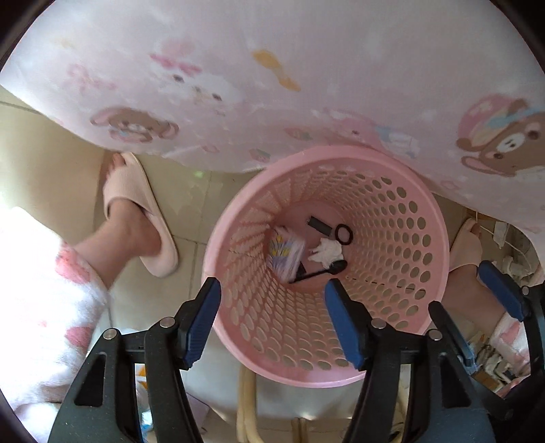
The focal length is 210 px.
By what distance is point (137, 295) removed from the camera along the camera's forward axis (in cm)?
40.9

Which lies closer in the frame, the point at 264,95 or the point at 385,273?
the point at 264,95

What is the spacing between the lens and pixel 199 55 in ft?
0.22

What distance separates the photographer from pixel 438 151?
82mm

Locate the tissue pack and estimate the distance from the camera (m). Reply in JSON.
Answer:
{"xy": [285, 253], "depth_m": 0.364}

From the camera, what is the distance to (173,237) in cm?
38.9

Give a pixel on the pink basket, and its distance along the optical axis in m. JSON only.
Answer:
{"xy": [432, 238], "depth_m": 0.173}

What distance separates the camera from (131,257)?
297mm

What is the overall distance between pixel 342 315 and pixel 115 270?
312mm

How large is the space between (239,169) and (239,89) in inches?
8.41

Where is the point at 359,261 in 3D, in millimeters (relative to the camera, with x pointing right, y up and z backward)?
(159, -62, -349)

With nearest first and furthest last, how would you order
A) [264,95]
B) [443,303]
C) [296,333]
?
[264,95]
[296,333]
[443,303]

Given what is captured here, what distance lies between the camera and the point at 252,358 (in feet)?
0.58

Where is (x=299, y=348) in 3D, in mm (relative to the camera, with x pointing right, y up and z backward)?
(35, -150, -227)

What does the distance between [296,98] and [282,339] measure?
24.9 centimetres

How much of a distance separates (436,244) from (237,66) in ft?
0.76

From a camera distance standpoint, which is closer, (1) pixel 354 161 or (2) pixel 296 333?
(1) pixel 354 161

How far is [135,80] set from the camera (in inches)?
3.44

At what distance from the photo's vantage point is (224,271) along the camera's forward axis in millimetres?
188
